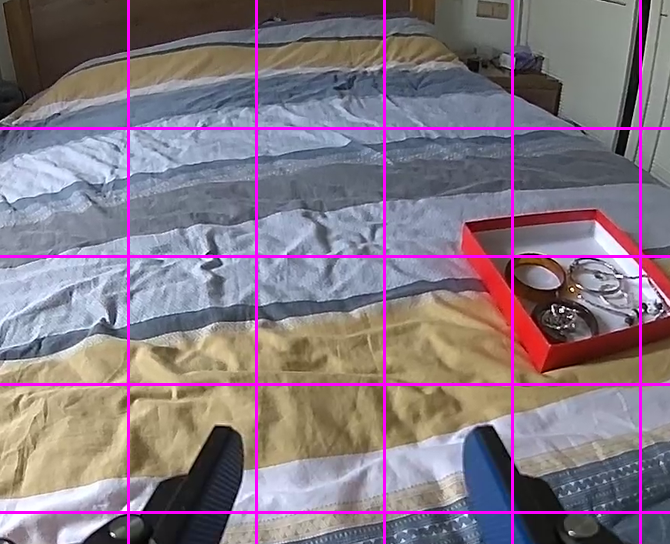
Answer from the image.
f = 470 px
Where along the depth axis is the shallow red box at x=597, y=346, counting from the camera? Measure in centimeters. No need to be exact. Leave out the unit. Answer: 39
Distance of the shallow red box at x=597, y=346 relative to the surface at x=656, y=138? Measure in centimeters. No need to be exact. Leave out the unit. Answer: 141
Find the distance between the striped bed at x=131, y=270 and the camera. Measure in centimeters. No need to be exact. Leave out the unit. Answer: 54
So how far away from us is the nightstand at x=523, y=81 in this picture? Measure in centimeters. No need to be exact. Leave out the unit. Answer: 179
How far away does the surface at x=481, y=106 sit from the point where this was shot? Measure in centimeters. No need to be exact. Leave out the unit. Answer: 107
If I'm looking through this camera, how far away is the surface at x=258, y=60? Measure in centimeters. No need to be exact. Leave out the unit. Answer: 145
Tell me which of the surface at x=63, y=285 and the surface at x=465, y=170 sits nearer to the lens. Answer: surface at x=63, y=285
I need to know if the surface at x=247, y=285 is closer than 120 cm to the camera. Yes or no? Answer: yes
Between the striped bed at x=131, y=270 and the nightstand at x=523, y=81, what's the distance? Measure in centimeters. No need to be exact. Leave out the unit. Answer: 183
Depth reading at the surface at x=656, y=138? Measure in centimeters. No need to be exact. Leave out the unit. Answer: 134
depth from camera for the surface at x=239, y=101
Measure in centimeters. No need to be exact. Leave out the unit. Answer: 113
